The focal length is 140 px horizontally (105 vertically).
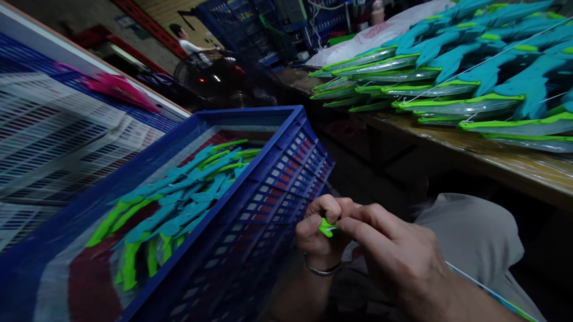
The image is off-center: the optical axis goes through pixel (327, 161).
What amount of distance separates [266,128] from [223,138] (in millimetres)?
378

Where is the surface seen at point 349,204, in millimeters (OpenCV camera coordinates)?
(27, 71, 178)

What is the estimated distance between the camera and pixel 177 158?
658 mm

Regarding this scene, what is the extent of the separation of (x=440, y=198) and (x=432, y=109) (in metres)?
0.28

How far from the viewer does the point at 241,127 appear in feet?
2.15

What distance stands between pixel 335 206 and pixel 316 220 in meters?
0.03

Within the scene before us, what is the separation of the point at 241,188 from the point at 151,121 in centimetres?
232.9

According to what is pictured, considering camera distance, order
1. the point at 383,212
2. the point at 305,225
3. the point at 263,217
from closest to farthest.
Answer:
the point at 383,212
the point at 305,225
the point at 263,217

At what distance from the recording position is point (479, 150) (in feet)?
1.01

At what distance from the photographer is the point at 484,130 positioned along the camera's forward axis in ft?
0.85

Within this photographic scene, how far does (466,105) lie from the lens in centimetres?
26.8

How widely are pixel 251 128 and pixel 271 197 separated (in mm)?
444

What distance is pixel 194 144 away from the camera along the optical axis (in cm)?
68.4

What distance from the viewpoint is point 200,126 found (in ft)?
2.27

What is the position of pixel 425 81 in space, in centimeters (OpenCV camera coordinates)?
(24.0, -25.8, 35.0)

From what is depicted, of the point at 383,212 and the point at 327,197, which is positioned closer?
the point at 383,212

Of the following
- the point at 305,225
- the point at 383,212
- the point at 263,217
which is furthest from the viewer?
the point at 263,217

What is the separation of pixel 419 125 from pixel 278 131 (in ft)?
1.25

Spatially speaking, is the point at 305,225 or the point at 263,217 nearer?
the point at 305,225

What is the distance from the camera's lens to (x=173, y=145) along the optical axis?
635 millimetres

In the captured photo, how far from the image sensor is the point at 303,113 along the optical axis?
1.366ft

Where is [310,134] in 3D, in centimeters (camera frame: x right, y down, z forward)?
(-5.9, -12.4, 49.4)
